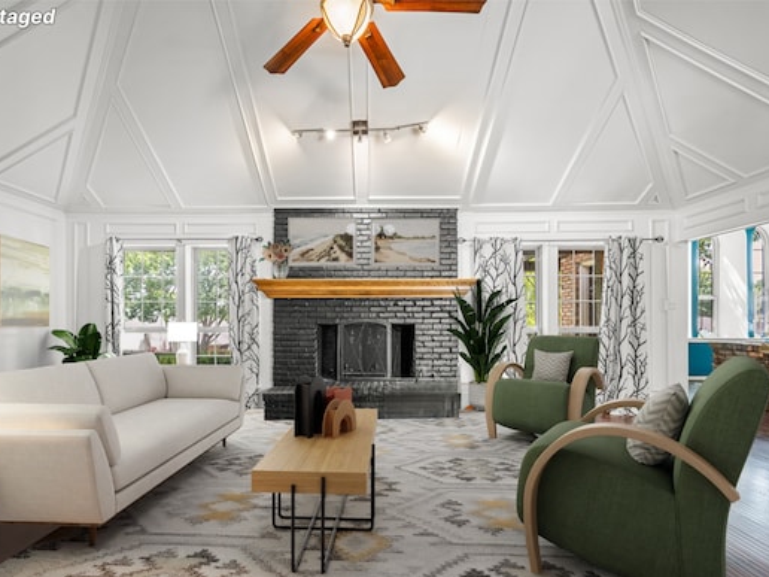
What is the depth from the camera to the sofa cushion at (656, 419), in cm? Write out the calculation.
Edge pixels: (677, 383), (644, 465)
Real size across the view ≈ 33.6 cm
Size in the image = √((677 - 644)² + (465 - 383)²) = 88 px
Focal length ≈ 530 px
Depth = focal length × real size / size in the image = 530 × 33.6 / 88 = 202.4 cm
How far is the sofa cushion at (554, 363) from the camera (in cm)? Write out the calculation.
Edge pixels: (533, 366), (570, 366)
Real size across the view ≈ 31.5 cm
Size in the image = 570 - 533 = 37 px
Depth = focal length × real size / size in the image = 530 × 31.5 / 37 = 451.2 cm
